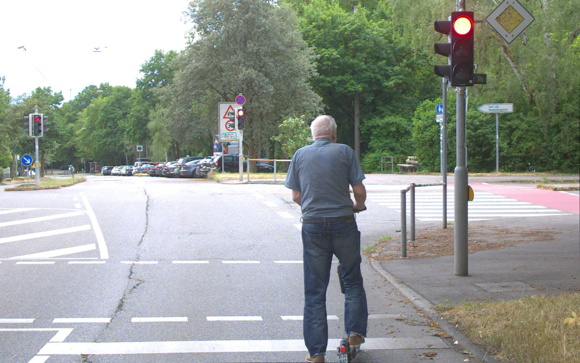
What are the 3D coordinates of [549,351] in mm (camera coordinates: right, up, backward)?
(1746, -1151, -6904)

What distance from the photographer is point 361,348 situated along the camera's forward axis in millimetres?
7514

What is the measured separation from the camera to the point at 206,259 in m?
14.7

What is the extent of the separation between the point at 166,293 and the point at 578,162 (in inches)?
1334

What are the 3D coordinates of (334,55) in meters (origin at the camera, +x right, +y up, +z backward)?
(2.69, 7.07, -60.31)

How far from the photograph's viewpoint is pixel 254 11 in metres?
51.4

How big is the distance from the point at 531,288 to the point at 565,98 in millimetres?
34226

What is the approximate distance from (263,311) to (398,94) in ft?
172

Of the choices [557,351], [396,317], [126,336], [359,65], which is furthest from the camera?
[359,65]

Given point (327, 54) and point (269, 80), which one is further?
point (327, 54)

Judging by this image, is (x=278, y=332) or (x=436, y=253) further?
(x=436, y=253)

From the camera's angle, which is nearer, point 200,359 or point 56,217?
point 200,359

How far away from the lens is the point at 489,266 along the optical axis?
13498 mm

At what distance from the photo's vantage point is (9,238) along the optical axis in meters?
17.5

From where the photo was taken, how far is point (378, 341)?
860 cm

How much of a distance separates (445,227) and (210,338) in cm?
1213

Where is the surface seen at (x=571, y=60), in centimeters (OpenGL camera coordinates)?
(1155, 475, -4216)

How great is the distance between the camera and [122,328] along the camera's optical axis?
9202 millimetres

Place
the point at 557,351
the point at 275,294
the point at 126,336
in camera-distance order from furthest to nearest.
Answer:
the point at 275,294 → the point at 126,336 → the point at 557,351

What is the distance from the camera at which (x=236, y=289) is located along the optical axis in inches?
464

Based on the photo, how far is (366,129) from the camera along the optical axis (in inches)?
2466

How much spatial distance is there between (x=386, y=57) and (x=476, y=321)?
53.3 m

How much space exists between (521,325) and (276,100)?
1711 inches
